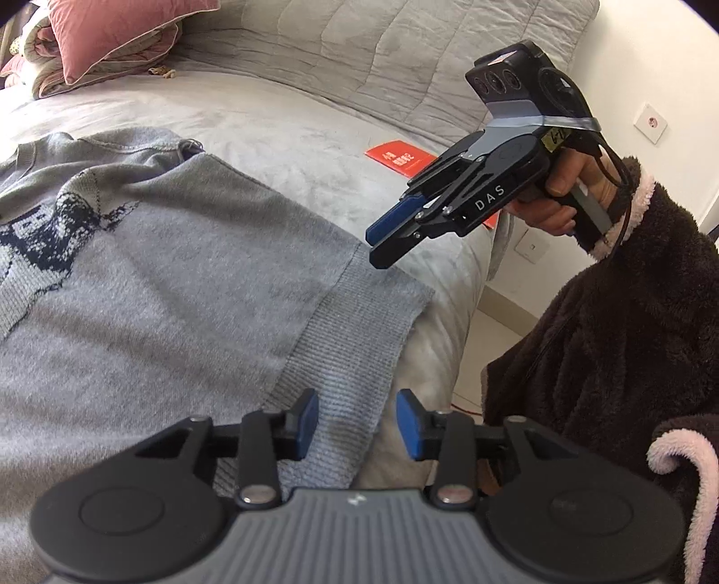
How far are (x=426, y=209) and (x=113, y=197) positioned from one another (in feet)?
0.865

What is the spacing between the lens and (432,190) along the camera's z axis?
258 millimetres

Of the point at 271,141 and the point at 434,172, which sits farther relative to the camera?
the point at 271,141

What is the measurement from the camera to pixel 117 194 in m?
0.227

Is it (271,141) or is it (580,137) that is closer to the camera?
(580,137)

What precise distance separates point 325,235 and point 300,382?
0.142 m

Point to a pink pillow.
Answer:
[112,32]

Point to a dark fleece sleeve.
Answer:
[606, 359]

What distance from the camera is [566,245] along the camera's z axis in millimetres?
821

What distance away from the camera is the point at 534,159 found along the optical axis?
6.78 inches

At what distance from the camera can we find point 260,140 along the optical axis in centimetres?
42.0

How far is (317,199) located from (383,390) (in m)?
0.225

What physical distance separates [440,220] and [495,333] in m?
0.932

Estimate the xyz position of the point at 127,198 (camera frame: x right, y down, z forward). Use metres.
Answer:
(-0.199, -0.102, 0.229)

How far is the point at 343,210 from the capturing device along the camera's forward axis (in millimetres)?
334

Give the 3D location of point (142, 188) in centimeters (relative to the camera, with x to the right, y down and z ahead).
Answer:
(-18.4, -11.0, 23.0)

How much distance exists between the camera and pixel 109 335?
15.2 centimetres

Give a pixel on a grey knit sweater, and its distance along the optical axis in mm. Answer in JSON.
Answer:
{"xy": [179, 292], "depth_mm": 189}

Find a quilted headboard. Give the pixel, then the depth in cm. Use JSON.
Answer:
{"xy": [404, 59], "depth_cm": 56.2}

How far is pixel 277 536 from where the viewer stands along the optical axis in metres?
0.049

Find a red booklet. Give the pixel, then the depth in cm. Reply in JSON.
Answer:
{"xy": [399, 157], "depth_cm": 51.2}

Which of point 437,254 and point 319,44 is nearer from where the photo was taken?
point 437,254
